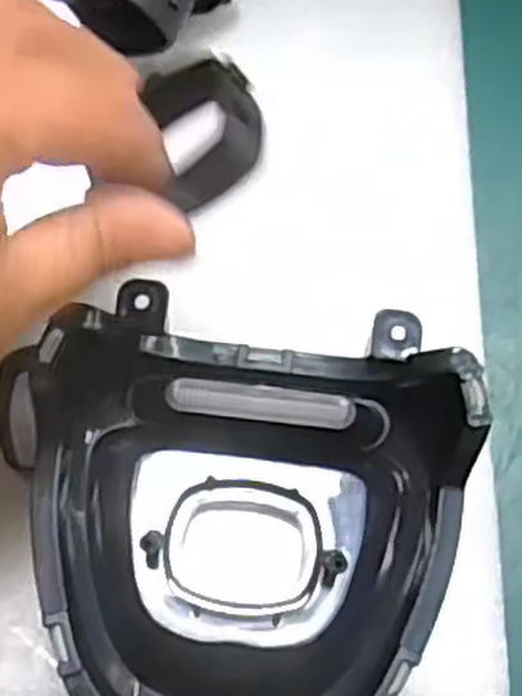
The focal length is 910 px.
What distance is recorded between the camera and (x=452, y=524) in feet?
0.902

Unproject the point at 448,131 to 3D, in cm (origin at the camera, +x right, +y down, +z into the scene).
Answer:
(7.2, -8.3, 35.6)

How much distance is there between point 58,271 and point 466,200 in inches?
7.38

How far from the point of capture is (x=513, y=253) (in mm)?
346

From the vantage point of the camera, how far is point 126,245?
0.221m

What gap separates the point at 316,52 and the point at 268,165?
0.170 ft

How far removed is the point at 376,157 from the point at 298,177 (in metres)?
0.032

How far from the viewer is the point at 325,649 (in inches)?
11.16

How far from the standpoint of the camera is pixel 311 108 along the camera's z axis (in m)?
0.367

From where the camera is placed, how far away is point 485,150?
1.152 ft

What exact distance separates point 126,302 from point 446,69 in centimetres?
16.9

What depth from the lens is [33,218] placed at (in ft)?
0.688

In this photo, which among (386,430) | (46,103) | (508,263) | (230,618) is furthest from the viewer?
(508,263)

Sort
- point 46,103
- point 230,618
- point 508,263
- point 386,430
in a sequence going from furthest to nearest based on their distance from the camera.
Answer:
point 508,263 → point 386,430 → point 230,618 → point 46,103

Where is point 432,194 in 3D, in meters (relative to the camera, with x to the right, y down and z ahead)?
(0.066, -0.058, 0.352)

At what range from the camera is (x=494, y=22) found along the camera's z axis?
0.371 meters

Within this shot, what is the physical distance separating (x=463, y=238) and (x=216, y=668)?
17.9cm

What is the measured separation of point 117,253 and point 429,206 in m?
0.167

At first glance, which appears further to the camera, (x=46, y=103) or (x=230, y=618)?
(x=230, y=618)

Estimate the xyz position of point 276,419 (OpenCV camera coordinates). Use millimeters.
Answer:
(5, 22, 276)

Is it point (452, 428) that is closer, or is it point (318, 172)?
point (452, 428)

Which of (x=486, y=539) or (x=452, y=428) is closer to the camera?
(x=452, y=428)

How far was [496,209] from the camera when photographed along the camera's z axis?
348 mm
